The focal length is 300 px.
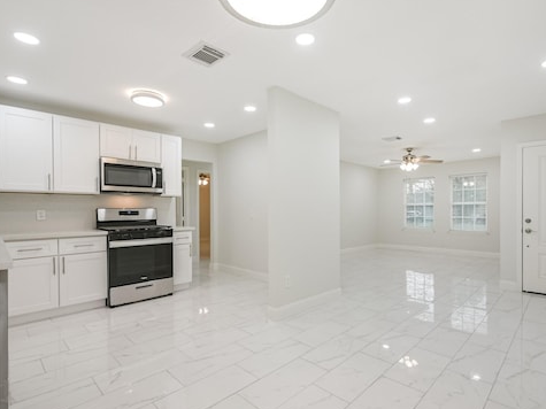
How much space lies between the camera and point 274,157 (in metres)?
3.35

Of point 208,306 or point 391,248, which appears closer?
point 208,306

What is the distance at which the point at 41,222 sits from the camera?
4126 millimetres

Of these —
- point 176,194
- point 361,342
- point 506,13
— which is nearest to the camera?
point 506,13

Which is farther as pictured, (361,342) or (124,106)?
(124,106)

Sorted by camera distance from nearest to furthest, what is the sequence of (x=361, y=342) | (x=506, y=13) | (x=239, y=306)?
(x=506, y=13) → (x=361, y=342) → (x=239, y=306)

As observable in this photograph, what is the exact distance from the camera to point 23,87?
141 inches

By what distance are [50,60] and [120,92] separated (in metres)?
0.77

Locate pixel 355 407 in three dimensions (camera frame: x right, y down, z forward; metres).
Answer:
(0.53, 1.28, 1.81)

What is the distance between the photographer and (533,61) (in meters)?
2.57

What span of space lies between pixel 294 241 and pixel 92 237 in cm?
254

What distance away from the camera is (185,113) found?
435cm

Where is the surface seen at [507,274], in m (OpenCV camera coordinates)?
(3.57, 1.06, 4.19)

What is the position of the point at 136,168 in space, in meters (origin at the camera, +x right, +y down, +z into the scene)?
(-1.92, -0.51, 4.45)

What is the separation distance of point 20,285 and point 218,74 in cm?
311

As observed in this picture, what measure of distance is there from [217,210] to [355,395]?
468cm

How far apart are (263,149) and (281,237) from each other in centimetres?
222

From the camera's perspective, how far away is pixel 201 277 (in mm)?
5663

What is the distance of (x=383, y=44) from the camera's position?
243cm

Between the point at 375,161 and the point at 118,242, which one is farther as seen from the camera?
the point at 375,161

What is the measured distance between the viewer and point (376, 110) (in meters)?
4.09

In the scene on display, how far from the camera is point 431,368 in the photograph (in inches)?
86.7

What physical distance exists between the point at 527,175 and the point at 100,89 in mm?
5705
